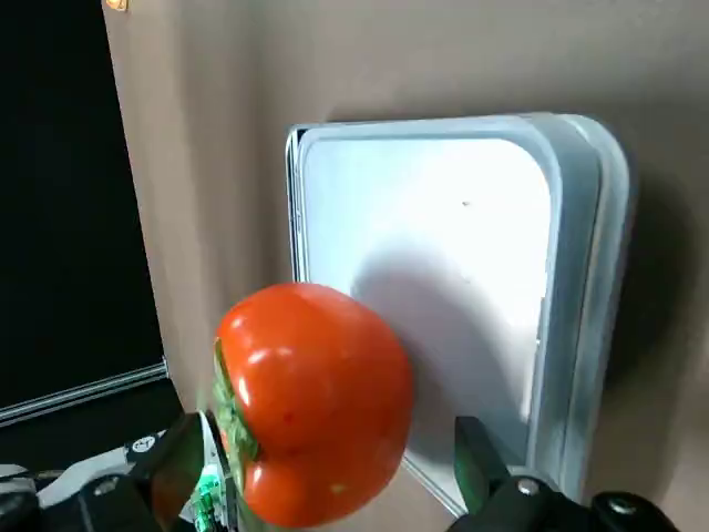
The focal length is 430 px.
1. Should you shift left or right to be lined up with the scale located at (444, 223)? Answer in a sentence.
The scale located at (444, 223) lies to the gripper's right.
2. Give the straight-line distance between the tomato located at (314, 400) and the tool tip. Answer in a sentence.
Measured from the fingertips, the tomato located at (314, 400) is 0.023 m away.
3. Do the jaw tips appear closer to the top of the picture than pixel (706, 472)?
Yes.
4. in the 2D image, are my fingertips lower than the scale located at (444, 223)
Yes.
